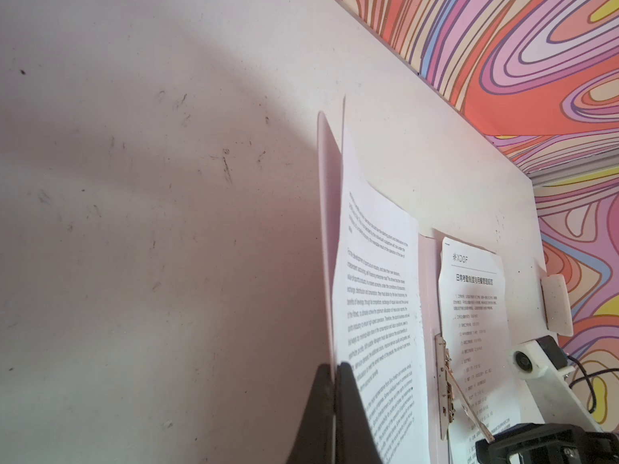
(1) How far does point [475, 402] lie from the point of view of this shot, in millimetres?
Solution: About 323 mm.
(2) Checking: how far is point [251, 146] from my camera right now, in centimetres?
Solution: About 19 cm.
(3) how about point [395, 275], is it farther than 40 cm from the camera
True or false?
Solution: False.
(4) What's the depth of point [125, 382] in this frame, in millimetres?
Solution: About 135 mm.
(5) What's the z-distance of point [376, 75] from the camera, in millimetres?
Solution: About 307 mm.
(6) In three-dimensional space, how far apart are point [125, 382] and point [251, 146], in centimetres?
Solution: About 15 cm.
